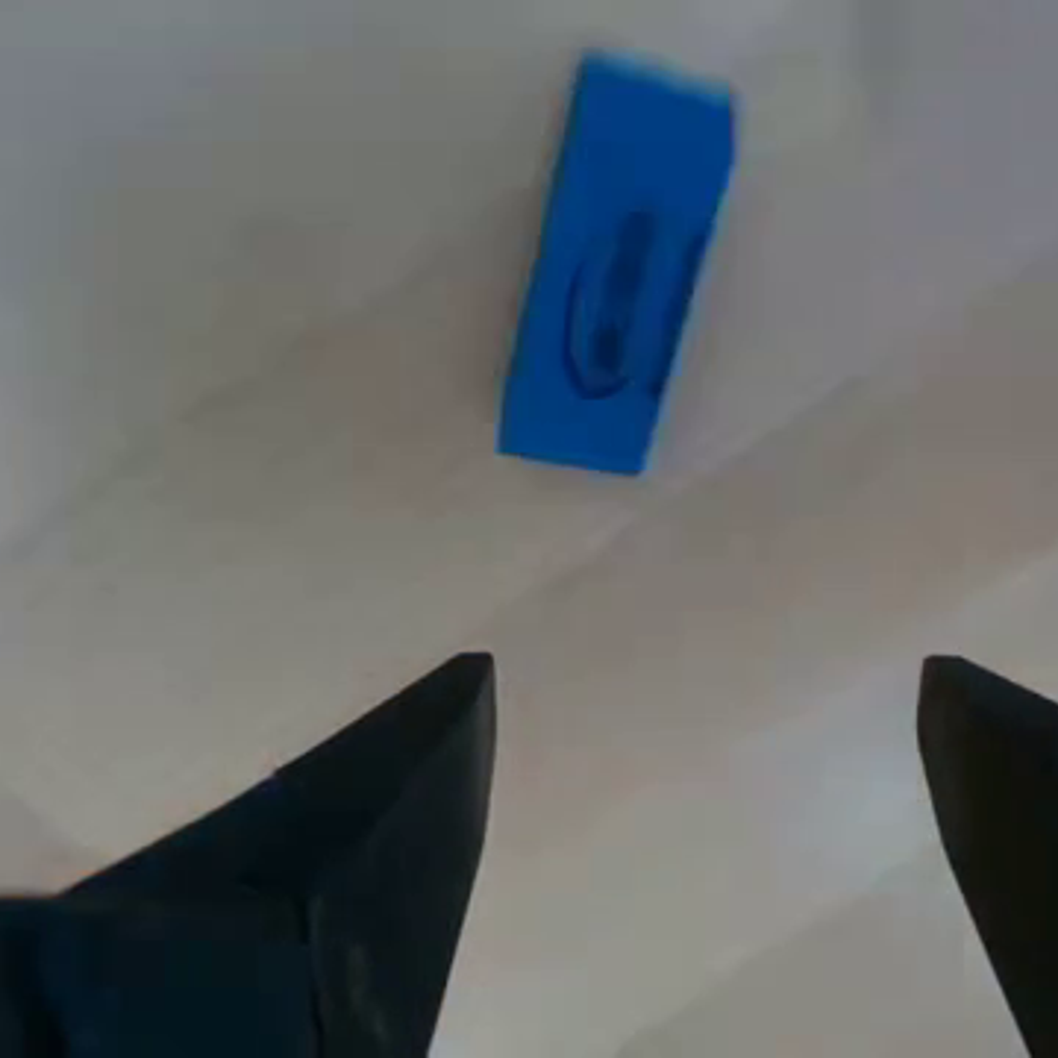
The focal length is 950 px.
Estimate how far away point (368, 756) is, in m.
0.075
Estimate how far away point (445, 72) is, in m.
0.111
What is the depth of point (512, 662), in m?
0.147
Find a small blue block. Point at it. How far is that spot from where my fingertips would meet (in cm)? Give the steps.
Where the fingertips would meet: at (719, 692), depth: about 10.9 cm
Small blue block: at (618, 265), depth: about 12.3 cm
Ahead = object depth - fingertip depth = 12.3 - 10.9 = 1.4 cm
Right of the fingertips: about -1.2 cm
Down from the fingertips: about -5.3 cm
Total distance = sqrt(ahead^2 + right^2 + down^2) = sqrt(1.4^2 + (-1.2)^2 + (-5.3)^2) = 5.6 cm
